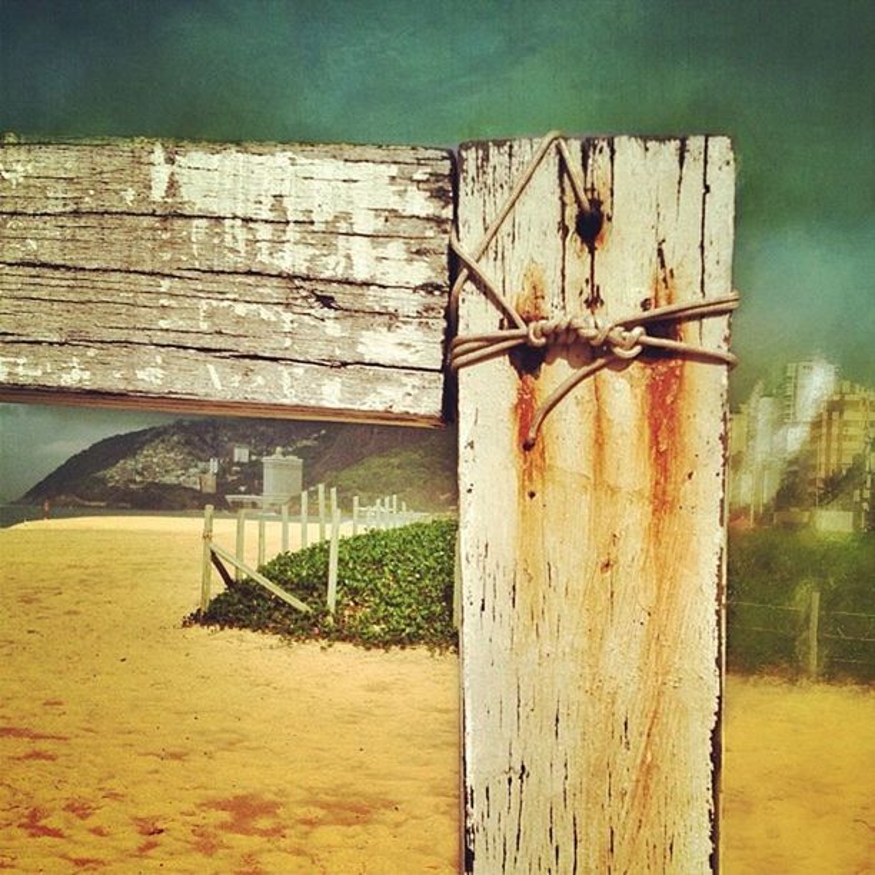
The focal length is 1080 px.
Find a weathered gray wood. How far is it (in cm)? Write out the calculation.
Pixel: (595, 521)
Endpoints: (584, 869), (606, 143)
Apparent span = sqrt((606 - 584)^2 + (869 - 143)^2) = 726 px
Actual span ≈ 27.5 cm
Depth = focal length * actual span / apparent span = 1080 * 27.5 / 726 = 40.9 cm
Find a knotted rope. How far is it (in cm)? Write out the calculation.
Pixel: (569, 326)
Endpoints: (461, 272), (732, 363)
Apparent span = sqrt((732 - 461)^2 + (363 - 272)^2) = 286 px
Actual span ≈ 10.8 cm
Depth = focal length * actual span / apparent span = 1080 * 10.8 / 286 = 40.8 cm
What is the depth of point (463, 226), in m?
0.411
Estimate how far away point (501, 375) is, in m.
0.410
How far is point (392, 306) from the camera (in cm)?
41.2
